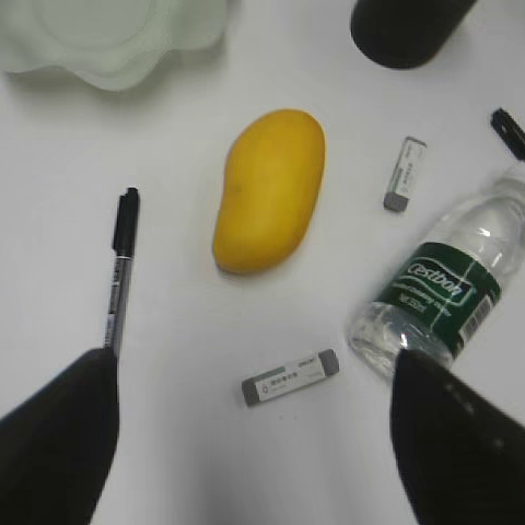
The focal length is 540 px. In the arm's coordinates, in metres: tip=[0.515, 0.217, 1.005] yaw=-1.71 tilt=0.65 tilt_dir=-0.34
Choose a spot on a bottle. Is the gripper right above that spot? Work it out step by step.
Bottle: pixel (440, 298)
Where the gripper would land: (196, 393)
Gap right in the image ≈ 0.130 m
Gap up in the image ≈ 0.053 m
Image right, in the arm's axes = (cos(yaw), sin(yaw)) = (cos(-1.71), sin(-1.71)) = (-0.139, -0.990)
Image up, in the arm's axes = (-sin(yaw), cos(yaw)) = (0.990, -0.139)
Move = gap right × image right + gap up × image up = 0.130 × (-0.139, -0.990) + 0.053 × (0.990, -0.139) = (0.034, -0.136) m
New position = tip + move = (0.515, 0.217) + (0.034, -0.136) = (0.549, 0.081) m
Distance to move = √(0.034² + (-0.136)²) = 0.140 m
Lined up (within 0.02 m)? 0.140 ≥ 0.02, so no
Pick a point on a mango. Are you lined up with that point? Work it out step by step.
Mango: pixel (275, 168)
Where the gripper would land: (196, 393)
Gap right in the image ≈ 0.038 m
Gap up in the image ≈ 0.127 m
Image right, in the arm's axes = (cos(yaw), sin(yaw)) = (cos(-1.71), sin(-1.71)) = (-0.139, -0.990)
Image up, in the arm's axes = (-sin(yaw), cos(yaw)) = (0.990, -0.139)
Move = gap right × image right + gap up × image up = 0.038 × (-0.139, -0.990) + 0.127 × (0.990, -0.139) = (0.120, -0.055) m
New position = tip + move = (0.515, 0.217) + (0.120, -0.055) = (0.635, 0.162) m
Distance to move = √(0.120² + (-0.055)²) = 0.132 m
Lined up (within 0.02 m)? 0.132 ≥ 0.02, so no
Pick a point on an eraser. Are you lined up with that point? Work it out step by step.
Eraser: pixel (296, 374)
Where the gripper would land: (196, 393)
Gap right in the image ≈ 0.062 m
Gap up in the image ≈ 0.012 m
Image right, in the arm's axes = (cos(yaw), sin(yaw)) = (cos(-1.71), sin(-1.71)) = (-0.139, -0.990)
Image up, in the arm's axes = (-sin(yaw), cos(yaw)) = (0.990, -0.139)
Move = gap right × image right + gap up × image up = 0.062 × (-0.139, -0.990) + 0.012 × (0.990, -0.139) = (0.003, -0.063) m
New position = tip + move = (0.515, 0.217) + (0.003, -0.063) = (0.518, 0.154) m
Distance to move = √(0.003² + (-0.063)²) = 0.063 m
Lined up (within 0.02 m)? 0.063 ≥ 0.02, so no
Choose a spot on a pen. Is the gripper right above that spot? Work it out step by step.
Pen: pixel (524, 150)
Where the gripper would land: (196, 393)
Gap right in the image ≈ 0.237 m
Gap up in the image ≈ 0.178 m
Image right, in the arm's axes = (cos(yaw), sin(yaw)) = (cos(-1.71), sin(-1.71)) = (-0.139, -0.990)
Image up, in the arm's axes = (-sin(yaw), cos(yaw)) = (0.990, -0.139)
Move = gap right × image right + gap up × image up = 0.237 × (-0.139, -0.990) + 0.178 × (0.990, -0.139) = (0.143, -0.259) m
New position = tip + move = (0.515, 0.217) + (0.143, -0.259) = (0.658, -0.042) m
Distance to move = √(0.143² + (-0.259)²) = 0.296 m
Lined up (within 0.02 m)? 0.296 ≥ 0.02, so no
